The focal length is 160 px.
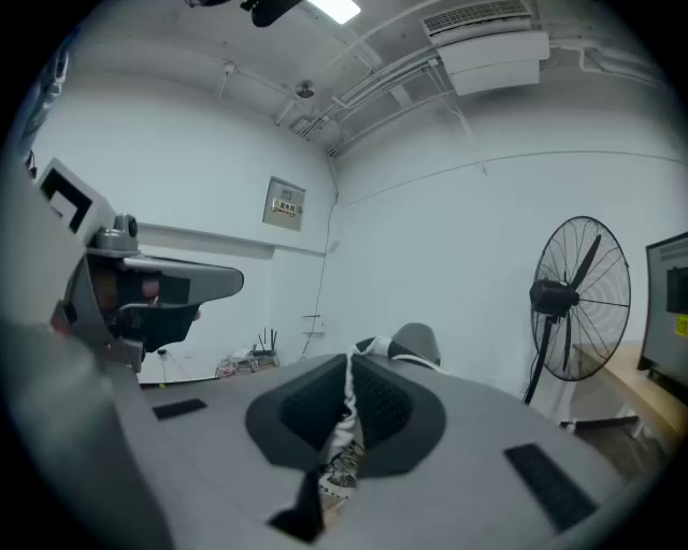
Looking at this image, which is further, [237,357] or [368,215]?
[368,215]

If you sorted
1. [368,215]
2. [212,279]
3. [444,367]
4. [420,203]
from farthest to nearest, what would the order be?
[368,215] > [420,203] > [444,367] > [212,279]

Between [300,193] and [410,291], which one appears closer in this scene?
[410,291]

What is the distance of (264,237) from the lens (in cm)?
156.7

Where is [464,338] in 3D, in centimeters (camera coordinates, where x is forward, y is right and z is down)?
(104.3, 91.2, 50.9)

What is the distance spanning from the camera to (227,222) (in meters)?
1.297

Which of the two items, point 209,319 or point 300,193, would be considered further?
point 300,193

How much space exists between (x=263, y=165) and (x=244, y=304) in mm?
1531

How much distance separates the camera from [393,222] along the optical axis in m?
1.599

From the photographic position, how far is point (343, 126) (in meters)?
1.814

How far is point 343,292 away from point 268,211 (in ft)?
4.186

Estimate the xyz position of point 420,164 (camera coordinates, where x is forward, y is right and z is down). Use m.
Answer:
(1.424, 0.772, -1.126)

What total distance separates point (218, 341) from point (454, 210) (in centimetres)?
245.7

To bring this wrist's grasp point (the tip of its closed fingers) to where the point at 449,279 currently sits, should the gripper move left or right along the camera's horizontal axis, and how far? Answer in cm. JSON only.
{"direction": "right", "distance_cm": 84.2}

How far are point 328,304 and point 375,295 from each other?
0.737 meters

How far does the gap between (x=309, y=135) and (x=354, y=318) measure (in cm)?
253.3

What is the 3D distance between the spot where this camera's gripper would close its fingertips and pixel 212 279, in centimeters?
11.1

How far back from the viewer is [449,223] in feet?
3.999

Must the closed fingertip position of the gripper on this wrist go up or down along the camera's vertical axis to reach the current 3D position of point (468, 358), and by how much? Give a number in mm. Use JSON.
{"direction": "down", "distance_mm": 605}

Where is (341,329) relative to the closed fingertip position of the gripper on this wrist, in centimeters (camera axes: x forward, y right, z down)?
(181.2, -5.6, 63.3)

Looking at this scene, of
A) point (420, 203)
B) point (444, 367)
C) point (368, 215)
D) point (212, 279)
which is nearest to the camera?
point (212, 279)

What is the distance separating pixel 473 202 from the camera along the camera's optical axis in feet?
3.560

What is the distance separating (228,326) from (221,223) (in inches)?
38.42

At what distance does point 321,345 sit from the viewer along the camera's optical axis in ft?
6.567

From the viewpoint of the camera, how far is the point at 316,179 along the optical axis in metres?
2.041

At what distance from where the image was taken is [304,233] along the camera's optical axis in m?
1.899

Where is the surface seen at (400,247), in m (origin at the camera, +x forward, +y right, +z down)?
(1.525, 0.523, -0.247)
